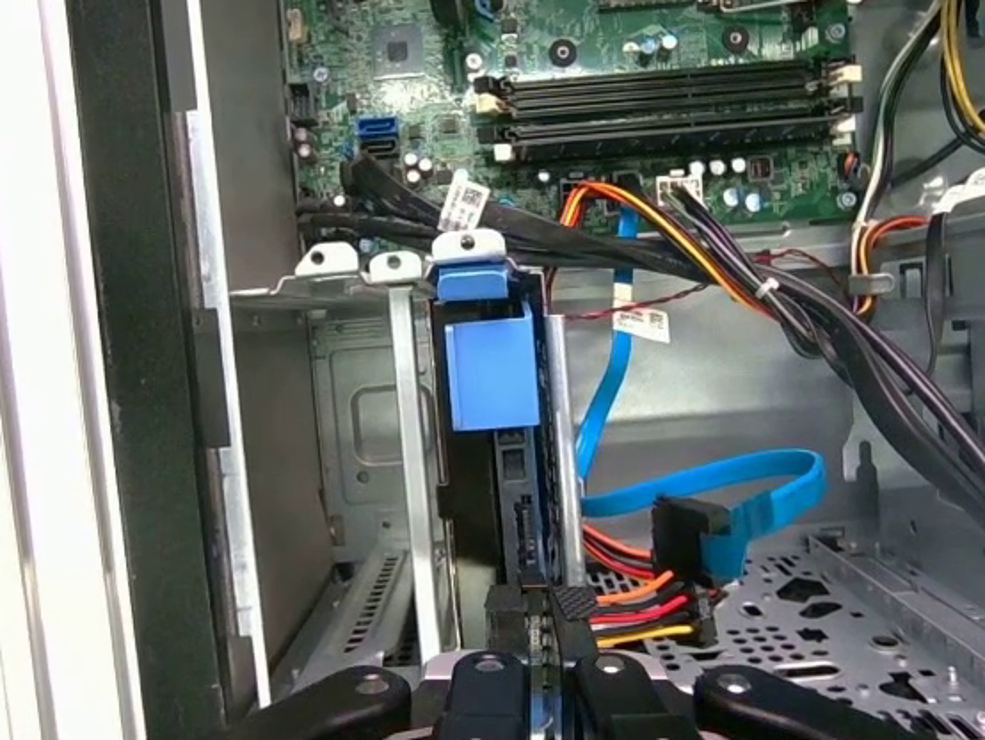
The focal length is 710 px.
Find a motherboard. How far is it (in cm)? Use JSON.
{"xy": [534, 54], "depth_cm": 30.5}
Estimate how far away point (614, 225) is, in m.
0.298
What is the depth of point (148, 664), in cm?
15.7
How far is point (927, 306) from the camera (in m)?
0.243
